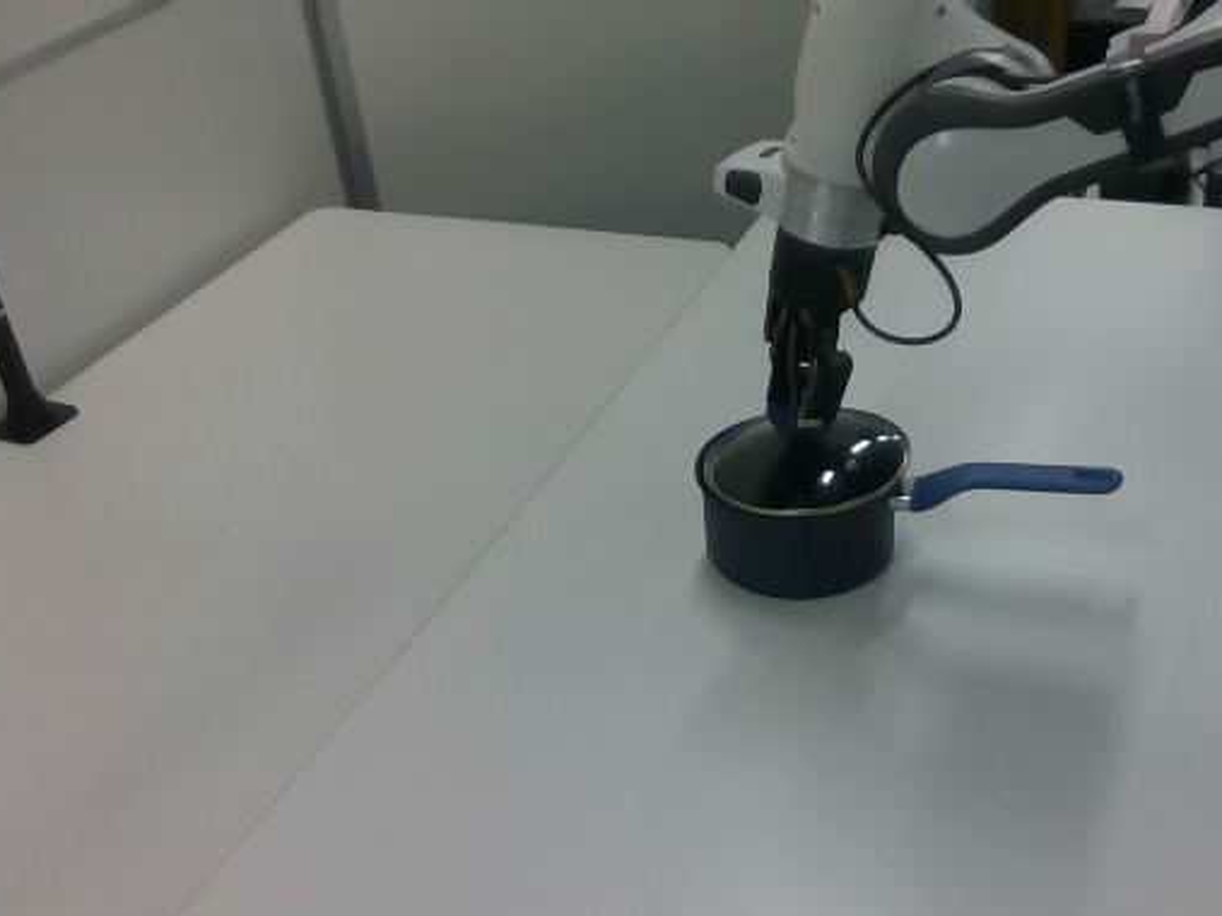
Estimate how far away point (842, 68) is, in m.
0.95
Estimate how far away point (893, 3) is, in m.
0.92
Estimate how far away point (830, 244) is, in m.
1.04
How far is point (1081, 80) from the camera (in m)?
0.85
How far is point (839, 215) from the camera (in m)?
1.01
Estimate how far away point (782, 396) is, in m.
1.19
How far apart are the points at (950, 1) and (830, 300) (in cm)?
21.8
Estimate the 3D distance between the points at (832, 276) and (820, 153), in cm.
9.3
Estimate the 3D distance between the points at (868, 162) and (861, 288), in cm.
10.5
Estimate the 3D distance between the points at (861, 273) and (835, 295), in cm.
2.4
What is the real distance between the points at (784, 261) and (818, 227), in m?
0.05
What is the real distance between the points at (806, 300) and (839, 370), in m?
0.06
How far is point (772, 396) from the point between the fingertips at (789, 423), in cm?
3.1
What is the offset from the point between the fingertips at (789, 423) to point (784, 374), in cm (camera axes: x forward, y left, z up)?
0.4, 0.4, 3.9
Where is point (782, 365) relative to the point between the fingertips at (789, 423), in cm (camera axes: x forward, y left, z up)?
-0.3, 0.6, 4.6
